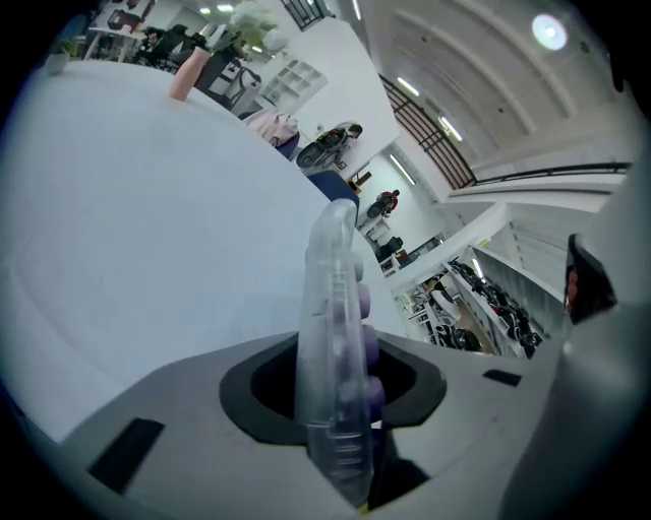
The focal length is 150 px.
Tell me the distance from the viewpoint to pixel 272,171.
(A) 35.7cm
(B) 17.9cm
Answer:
(A) 35.7cm
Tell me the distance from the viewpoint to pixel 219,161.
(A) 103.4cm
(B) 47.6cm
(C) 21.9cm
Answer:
(C) 21.9cm
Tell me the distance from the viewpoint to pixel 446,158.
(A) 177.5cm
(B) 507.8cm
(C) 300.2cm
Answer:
(C) 300.2cm
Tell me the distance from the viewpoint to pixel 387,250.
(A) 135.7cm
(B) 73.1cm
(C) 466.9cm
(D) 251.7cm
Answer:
(C) 466.9cm
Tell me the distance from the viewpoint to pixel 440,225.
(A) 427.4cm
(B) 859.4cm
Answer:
(A) 427.4cm
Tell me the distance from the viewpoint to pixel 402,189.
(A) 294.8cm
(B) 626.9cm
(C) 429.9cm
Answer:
(C) 429.9cm
